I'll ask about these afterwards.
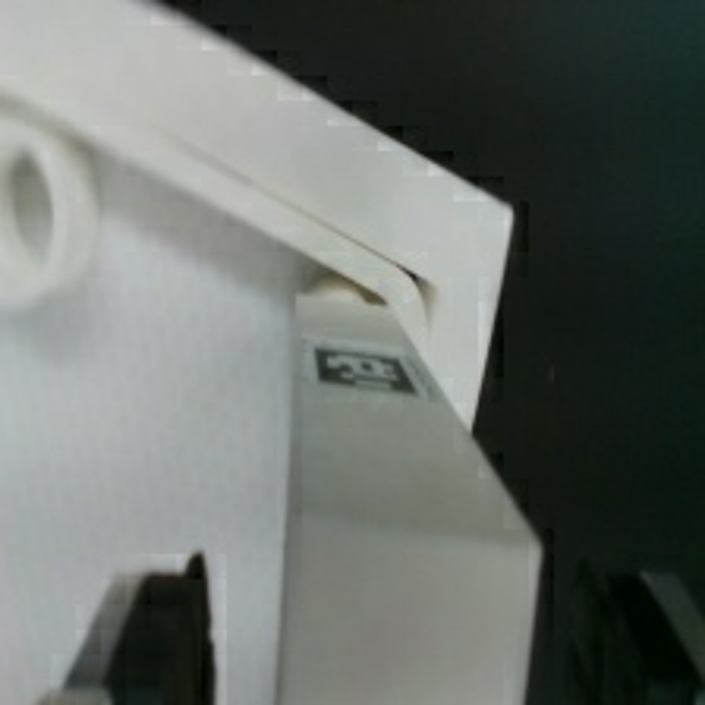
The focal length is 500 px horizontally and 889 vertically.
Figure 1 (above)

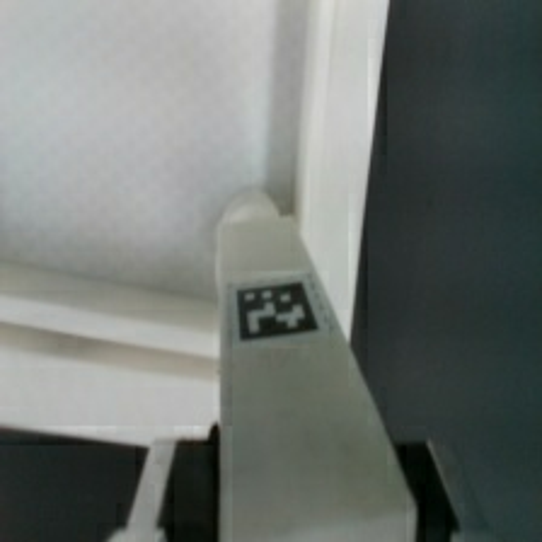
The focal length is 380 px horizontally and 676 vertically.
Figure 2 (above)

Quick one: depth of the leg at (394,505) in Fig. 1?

That's 6.4 centimetres.

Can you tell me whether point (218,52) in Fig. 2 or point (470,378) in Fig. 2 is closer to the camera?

point (218,52) in Fig. 2

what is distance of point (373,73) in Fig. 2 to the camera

Its depth is about 16.0 centimetres.

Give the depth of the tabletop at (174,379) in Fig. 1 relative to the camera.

I'd estimate 18.1 centimetres.

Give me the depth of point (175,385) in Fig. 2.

Approximately 17.1 centimetres.

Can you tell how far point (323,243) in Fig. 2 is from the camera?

Roughly 17.0 centimetres from the viewpoint.

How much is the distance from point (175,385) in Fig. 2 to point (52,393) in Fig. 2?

It comes to 5.2 centimetres.

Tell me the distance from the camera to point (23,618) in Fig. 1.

18.5 centimetres, roughly.

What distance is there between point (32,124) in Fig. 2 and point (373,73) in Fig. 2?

Around 15.2 centimetres, point to point.

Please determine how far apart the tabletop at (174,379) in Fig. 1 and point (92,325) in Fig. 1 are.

Somewhere around 2.9 centimetres.

